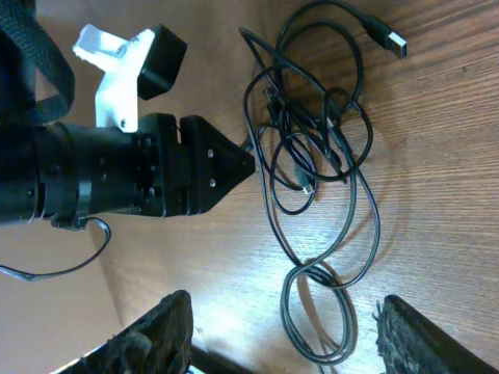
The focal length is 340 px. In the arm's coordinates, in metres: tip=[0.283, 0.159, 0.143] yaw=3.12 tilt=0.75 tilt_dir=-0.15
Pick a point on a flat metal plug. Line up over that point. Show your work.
Flat metal plug: pixel (391, 42)
Where the gripper would land: (465, 183)
Offset right in the picture ≈ -0.054 m
Offset up in the picture ≈ 0.080 m
Picture right, in the arm's axes = (cos(yaw), sin(yaw)) = (cos(3.12), sin(3.12)) = (-1.000, 0.022)
Picture up, in the arm's axes = (-sin(yaw), cos(yaw)) = (-0.022, -1.000)
Move = offset right × picture right + offset up × picture up = -0.054 × (-1.000, 0.022) + 0.080 × (-0.022, -1.000) = (0.052, -0.081) m
Target = tip + move = (0.283, 0.159) + (0.052, -0.081) = (0.335, 0.078) m
Distance to move = √(0.052² + (-0.081)²) = 0.096 m
Lined up before the move (within 0.02 m)? 0.096 ≥ 0.02, so no
